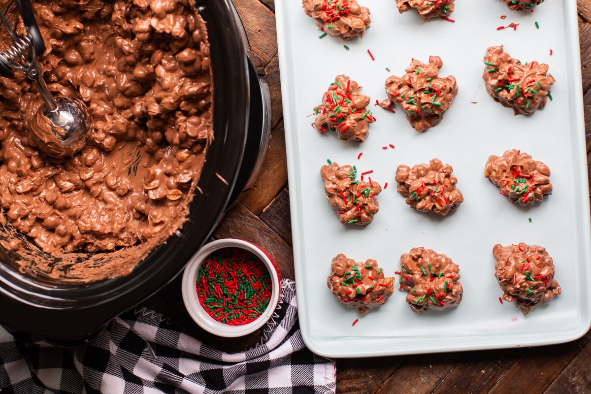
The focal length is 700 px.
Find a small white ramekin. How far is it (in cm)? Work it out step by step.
Position in the image: (201, 311)
Opposite edges: (189, 313), (274, 259)
Size in the image = √((274 − 189)² + (313 − 259)²) = 101 px
Actual size ≈ 7.3 cm
Depth = focal length × actual size / size in the image = 700 × 7.3 / 101 = 50.6 cm
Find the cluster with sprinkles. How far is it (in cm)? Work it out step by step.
Position in the image: (421, 93)
Opposite edges: (383, 107), (452, 76)
Size in the image = √((452 − 383)² + (107 − 76)²) = 76 px
Actual size ≈ 5.6 cm
Depth = focal length × actual size / size in the image = 700 × 5.6 / 76 = 51.6 cm
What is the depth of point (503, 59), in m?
0.515
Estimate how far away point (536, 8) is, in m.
0.522
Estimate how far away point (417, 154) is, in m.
0.531
